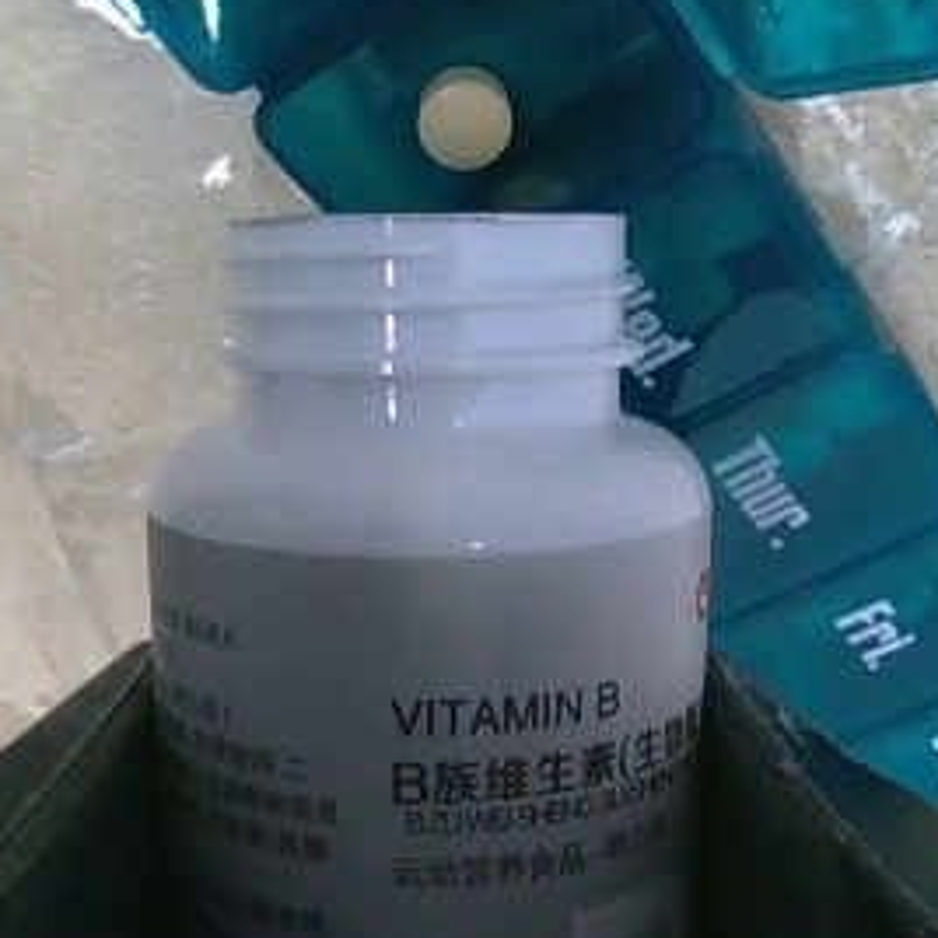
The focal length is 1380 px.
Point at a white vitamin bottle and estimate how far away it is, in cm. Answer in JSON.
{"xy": [432, 568], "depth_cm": 10.0}
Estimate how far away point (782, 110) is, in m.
0.152
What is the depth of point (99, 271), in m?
0.169
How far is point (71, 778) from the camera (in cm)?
10.1
